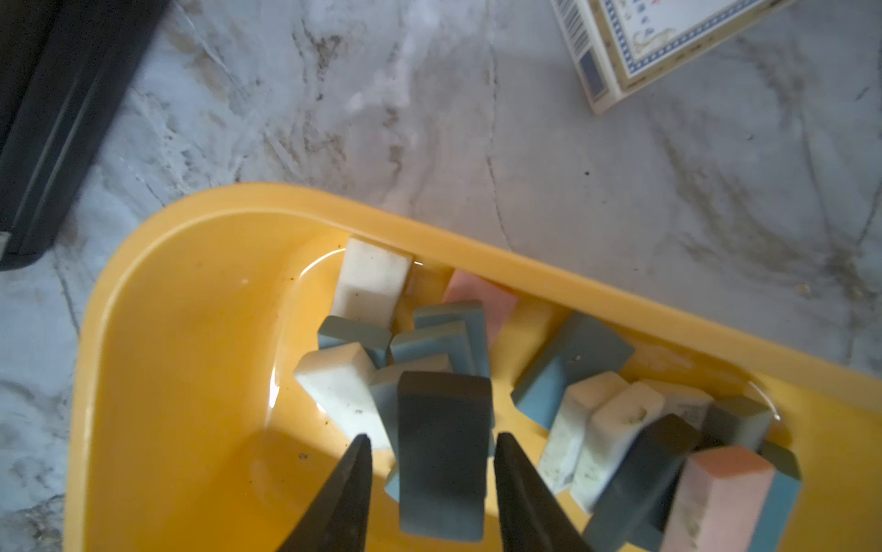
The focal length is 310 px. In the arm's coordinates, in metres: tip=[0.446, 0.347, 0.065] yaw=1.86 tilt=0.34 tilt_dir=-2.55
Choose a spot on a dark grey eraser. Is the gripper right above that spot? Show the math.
Dark grey eraser: at (443, 453)
Going straight down, the gripper lands at: (436, 451)
Offset right in the image ≈ 0.003 m
Offset up in the image ≈ 0.010 m
Image right, in the arm's axes = (cos(yaw), sin(yaw)) = (cos(1.86), sin(1.86)) = (-0.285, 0.958)
Image up, in the arm's axes = (-sin(yaw), cos(yaw)) = (-0.958, -0.285)
Move = offset right × image right + offset up × image up = 0.003 × (-0.285, 0.958) + 0.010 × (-0.958, -0.285) = (-0.010, 0.000) m
Target = tip + move = (0.446, 0.347) + (-0.010, 0.000) = (0.436, 0.347) m
Length of the move = √((-0.010)² + 0.000²) = 0.010 m
Lined up (within 0.02 m)? 0.010 < 0.02, so yes
